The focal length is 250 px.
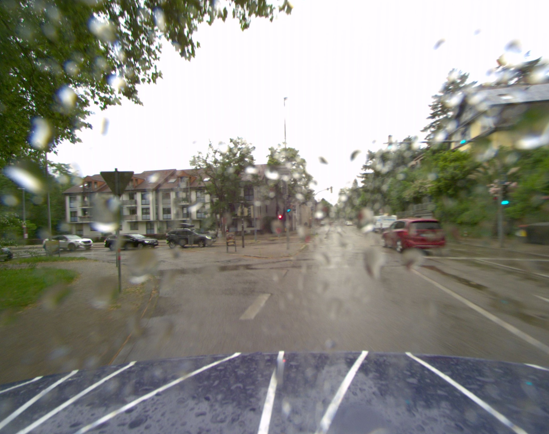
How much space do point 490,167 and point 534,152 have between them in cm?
661

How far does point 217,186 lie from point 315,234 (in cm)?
1623

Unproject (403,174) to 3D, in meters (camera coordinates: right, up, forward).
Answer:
(19.86, 6.38, 37.52)

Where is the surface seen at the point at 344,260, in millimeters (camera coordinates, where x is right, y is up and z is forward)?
(3098, -1911, 10657)

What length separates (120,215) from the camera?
1794 inches

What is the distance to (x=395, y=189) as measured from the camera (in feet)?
116

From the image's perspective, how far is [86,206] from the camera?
155 feet

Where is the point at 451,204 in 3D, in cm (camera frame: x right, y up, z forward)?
(1592, 106, 2173)

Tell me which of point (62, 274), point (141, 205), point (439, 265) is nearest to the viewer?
point (439, 265)

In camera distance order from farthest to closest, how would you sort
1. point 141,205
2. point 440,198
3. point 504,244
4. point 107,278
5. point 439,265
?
point 141,205 → point 440,198 → point 504,244 → point 107,278 → point 439,265

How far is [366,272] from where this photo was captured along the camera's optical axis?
313 inches

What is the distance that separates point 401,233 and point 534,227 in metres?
8.39

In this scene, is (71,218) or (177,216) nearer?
(177,216)

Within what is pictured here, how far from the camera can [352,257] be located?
11127mm

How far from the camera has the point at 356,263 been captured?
9744 millimetres

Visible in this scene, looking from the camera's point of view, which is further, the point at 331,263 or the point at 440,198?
the point at 440,198

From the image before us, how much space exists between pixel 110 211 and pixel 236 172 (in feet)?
88.2

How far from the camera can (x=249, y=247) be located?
1972 centimetres

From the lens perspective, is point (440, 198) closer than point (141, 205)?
Yes

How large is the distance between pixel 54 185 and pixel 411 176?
71730 millimetres

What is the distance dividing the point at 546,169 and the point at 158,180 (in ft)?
163

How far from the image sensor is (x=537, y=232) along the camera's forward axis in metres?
12.8

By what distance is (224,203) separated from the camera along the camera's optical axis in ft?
116
